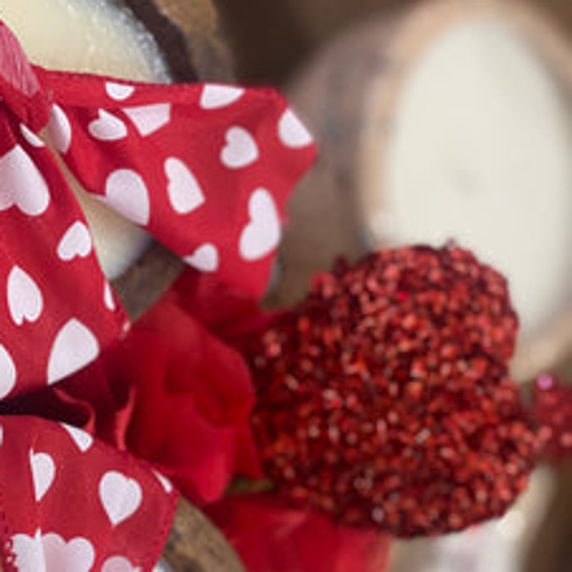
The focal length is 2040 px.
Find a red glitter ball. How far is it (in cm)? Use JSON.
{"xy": [396, 393], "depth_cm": 47.4}
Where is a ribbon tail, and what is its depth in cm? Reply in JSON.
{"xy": [8, 254], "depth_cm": 44.8}
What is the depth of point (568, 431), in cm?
50.1
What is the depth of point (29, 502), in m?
0.435
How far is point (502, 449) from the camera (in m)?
0.481
